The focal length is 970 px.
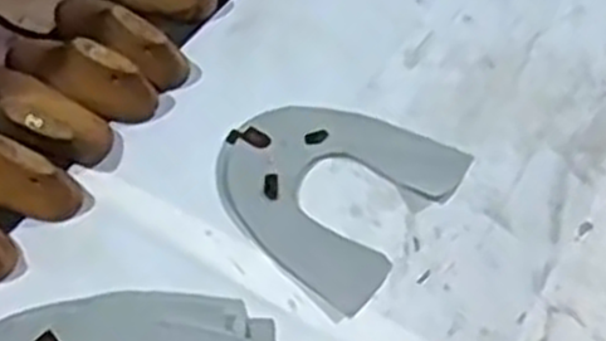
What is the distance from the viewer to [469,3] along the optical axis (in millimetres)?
826

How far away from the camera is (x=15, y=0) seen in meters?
1.093

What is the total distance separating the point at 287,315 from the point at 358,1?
0.996ft

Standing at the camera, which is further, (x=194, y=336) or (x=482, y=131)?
(x=482, y=131)

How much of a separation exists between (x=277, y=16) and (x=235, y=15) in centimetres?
3.7

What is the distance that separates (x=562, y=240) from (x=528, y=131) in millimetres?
99

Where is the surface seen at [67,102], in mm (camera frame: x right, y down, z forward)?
(-181, -52, 769)

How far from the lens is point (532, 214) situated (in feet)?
2.294

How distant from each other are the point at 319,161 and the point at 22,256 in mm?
231

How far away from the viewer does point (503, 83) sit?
2.525 ft

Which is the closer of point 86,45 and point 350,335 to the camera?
point 350,335

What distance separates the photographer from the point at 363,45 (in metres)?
0.822

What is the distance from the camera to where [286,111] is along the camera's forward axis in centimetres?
77.8

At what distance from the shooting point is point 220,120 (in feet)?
2.589

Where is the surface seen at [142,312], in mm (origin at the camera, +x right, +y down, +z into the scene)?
(-103, 92, 645)

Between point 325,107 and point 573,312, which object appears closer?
point 573,312

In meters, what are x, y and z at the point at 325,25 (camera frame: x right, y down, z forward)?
(0.019, -0.125, 0.839)

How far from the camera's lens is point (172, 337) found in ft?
2.089

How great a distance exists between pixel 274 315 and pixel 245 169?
0.416ft

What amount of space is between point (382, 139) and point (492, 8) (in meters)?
0.162

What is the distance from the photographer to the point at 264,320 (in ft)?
2.232
